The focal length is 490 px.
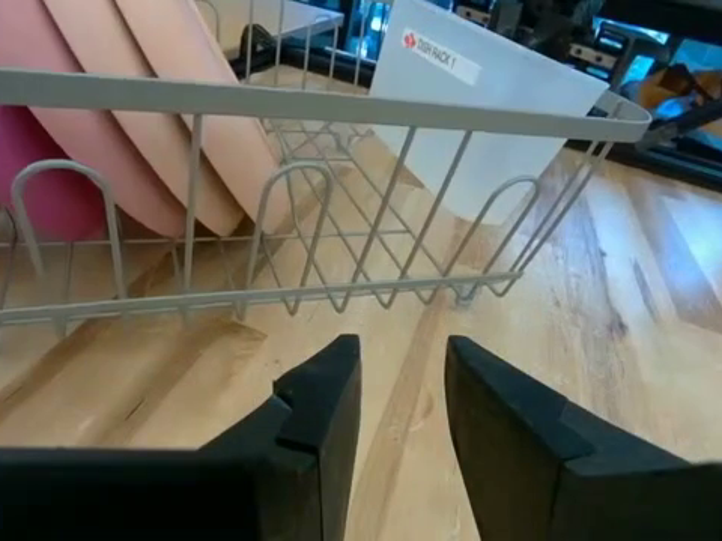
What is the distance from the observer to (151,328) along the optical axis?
25.1 centimetres

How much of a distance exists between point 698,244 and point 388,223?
0.324m

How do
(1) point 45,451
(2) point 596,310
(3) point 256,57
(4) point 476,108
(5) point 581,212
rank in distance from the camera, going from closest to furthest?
1. (1) point 45,451
2. (4) point 476,108
3. (2) point 596,310
4. (5) point 581,212
5. (3) point 256,57

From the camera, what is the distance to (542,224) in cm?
42.9

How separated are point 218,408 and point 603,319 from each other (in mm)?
266

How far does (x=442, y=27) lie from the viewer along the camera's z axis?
0.322 meters

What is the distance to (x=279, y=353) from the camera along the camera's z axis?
254 millimetres

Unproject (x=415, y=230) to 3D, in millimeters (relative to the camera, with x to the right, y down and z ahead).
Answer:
(43, -32, 391)

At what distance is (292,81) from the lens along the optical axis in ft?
2.177

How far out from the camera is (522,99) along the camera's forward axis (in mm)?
279

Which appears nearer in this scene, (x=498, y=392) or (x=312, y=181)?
(x=498, y=392)

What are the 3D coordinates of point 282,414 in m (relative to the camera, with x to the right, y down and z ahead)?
(-0.011, 0.020, 0.068)

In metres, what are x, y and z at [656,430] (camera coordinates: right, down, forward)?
(0.159, 0.086, 0.264)

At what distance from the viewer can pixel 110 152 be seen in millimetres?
191

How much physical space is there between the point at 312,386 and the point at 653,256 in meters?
0.455

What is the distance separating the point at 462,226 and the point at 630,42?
0.841 feet

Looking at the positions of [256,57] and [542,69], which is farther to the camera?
[256,57]

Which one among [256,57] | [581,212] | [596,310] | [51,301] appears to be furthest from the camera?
[256,57]

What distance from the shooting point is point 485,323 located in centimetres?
31.0

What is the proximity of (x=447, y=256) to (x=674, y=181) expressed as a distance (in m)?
0.449

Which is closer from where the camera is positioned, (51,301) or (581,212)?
(51,301)

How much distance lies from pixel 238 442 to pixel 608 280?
39.0 cm

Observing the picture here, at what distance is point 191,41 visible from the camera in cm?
20.2
